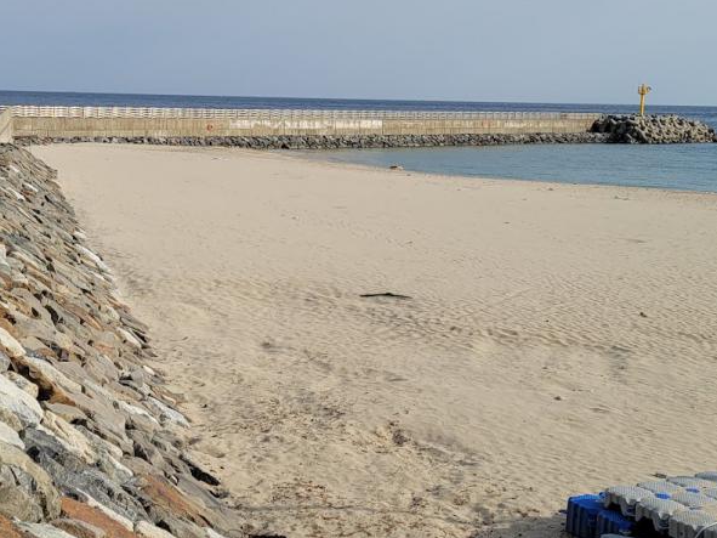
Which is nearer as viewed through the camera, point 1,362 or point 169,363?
point 1,362

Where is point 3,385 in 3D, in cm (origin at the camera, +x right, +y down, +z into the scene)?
(-238, 78, 769)

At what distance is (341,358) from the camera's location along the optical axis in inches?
536

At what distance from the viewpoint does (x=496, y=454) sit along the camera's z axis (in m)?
10.3

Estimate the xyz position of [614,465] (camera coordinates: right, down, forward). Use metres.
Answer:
(2.18, 1.67, 10.20)

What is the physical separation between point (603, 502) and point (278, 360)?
578cm

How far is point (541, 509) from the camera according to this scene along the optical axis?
9.08 metres

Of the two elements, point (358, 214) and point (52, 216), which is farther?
point (358, 214)

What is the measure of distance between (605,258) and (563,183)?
2227 cm

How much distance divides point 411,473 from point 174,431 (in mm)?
2181

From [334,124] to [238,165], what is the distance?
98.1ft

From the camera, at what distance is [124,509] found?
6.62 m

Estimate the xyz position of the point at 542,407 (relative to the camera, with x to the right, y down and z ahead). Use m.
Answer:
(1.85, 1.39, 11.94)

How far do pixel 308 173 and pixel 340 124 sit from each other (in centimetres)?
3261

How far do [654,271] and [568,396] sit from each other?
357 inches

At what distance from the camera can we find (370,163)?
194 ft

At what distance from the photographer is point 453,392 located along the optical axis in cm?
1230

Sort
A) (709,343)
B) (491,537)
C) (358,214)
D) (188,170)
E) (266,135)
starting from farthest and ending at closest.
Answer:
(266,135) > (188,170) > (358,214) > (709,343) > (491,537)

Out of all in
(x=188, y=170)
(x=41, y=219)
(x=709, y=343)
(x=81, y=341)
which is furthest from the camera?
(x=188, y=170)

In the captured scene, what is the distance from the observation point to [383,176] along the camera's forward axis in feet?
141

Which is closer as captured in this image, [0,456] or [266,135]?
[0,456]

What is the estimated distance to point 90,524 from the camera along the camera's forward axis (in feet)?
19.2

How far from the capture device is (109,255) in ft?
68.9
